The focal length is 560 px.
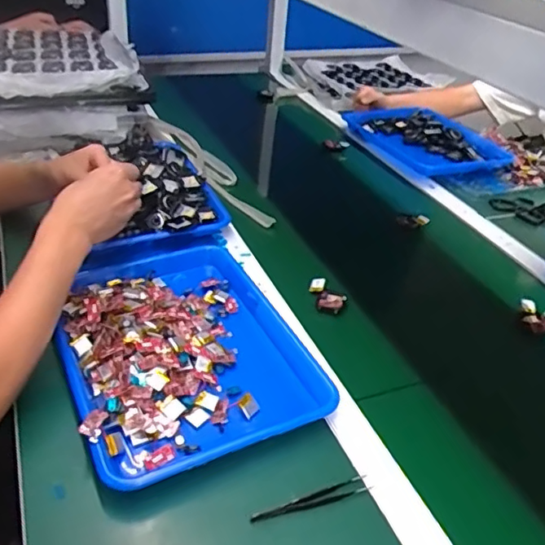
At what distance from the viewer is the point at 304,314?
73.5cm

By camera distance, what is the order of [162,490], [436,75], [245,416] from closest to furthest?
[162,490] → [245,416] → [436,75]

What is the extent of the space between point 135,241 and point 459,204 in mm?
584

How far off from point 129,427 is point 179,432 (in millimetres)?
49

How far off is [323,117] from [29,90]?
640 millimetres

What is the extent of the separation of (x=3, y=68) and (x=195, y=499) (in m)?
0.804

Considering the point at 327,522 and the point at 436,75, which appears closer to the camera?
the point at 327,522

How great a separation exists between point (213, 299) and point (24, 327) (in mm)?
246

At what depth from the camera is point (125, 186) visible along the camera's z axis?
2.026 feet

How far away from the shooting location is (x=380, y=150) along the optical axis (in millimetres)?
1125

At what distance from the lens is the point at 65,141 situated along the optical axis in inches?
39.14

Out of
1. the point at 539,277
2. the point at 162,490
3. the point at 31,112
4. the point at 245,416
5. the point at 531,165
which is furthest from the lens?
the point at 531,165

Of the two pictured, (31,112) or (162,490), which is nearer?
(162,490)

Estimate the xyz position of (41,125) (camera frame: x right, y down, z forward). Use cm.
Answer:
(-39.5, -25.1, 94.5)

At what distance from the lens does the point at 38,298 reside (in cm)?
53.9

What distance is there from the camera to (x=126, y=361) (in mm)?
585

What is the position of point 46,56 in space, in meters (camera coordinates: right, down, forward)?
(-0.415, -0.397, 1.020)

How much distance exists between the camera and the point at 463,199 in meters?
1.037

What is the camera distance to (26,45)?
1017mm

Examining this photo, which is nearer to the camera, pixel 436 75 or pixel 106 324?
pixel 106 324

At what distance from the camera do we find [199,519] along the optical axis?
1.592 ft

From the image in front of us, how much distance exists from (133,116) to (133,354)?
1.833 feet

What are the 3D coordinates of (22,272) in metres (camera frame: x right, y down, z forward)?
(-0.247, 0.000, 0.546)
